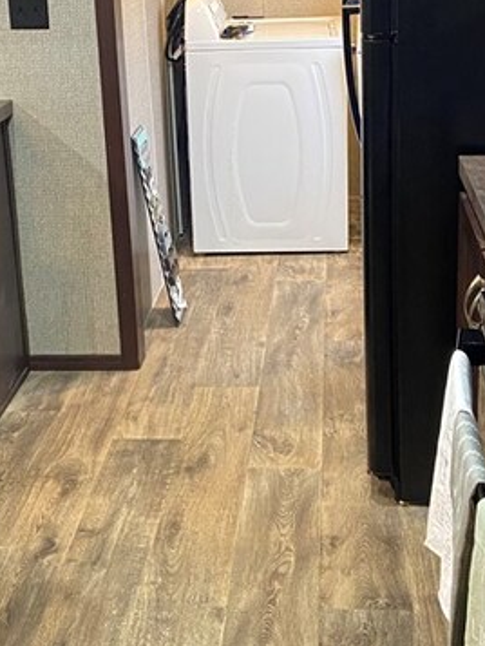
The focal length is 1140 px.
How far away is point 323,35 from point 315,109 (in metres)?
0.30

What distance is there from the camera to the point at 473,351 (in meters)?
1.74

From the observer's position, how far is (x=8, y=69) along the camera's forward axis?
3.38 metres

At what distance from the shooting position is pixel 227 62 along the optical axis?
447 cm

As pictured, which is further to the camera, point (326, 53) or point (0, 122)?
point (326, 53)

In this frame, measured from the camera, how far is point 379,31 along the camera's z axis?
2550 mm

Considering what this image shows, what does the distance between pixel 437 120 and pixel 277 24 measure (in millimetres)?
2494

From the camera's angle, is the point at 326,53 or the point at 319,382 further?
the point at 326,53

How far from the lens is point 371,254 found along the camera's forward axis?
2.73 m

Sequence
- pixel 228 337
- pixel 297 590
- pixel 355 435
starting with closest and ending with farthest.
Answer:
1. pixel 297 590
2. pixel 355 435
3. pixel 228 337

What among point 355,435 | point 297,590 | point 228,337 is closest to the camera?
point 297,590

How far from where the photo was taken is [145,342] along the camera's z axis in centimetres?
394

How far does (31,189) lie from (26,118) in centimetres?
22

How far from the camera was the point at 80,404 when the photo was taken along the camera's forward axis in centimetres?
351

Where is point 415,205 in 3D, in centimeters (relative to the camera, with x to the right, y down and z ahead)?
(40, -28, 266)

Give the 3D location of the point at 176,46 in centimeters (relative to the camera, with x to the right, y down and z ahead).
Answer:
(-28, -116, 466)

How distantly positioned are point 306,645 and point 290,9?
3486mm

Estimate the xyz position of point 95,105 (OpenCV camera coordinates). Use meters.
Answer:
(-0.45, -0.67, 3.42)

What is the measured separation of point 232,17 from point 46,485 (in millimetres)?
2885

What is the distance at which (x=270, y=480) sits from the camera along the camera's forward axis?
3048 mm

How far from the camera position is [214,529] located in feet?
9.29

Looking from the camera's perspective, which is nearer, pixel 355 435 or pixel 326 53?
pixel 355 435

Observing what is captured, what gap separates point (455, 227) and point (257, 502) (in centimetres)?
86
